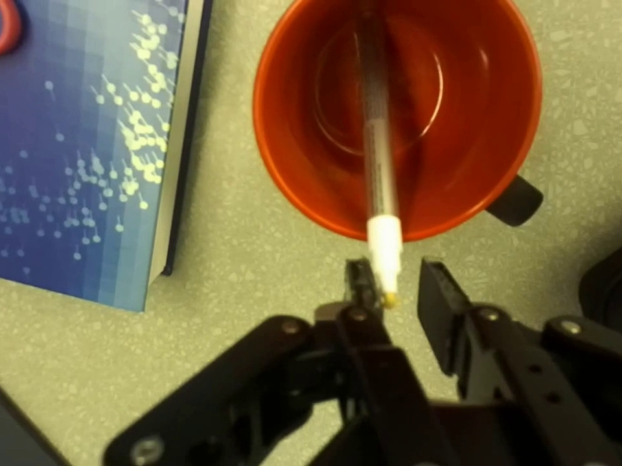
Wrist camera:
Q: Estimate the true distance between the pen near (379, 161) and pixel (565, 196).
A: 0.12 metres or so.
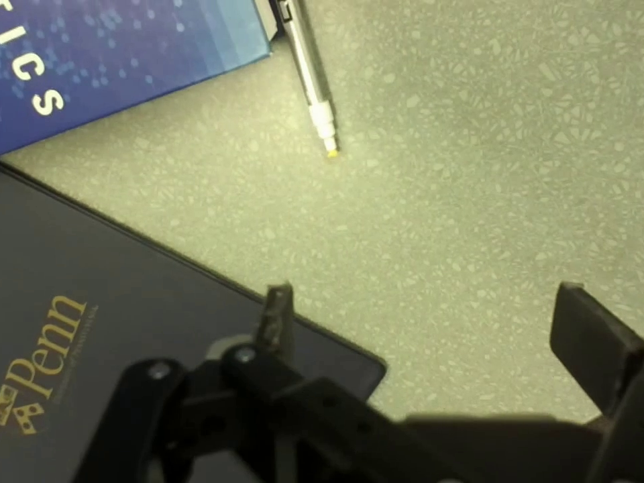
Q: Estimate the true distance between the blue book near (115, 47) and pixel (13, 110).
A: 0.07 metres or so.
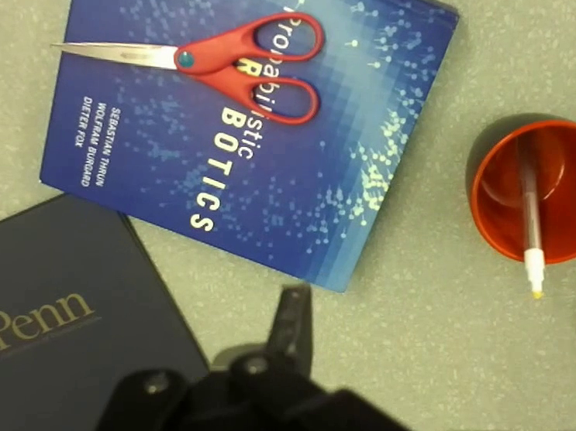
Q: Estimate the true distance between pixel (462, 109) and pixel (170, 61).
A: 0.20 metres or so.
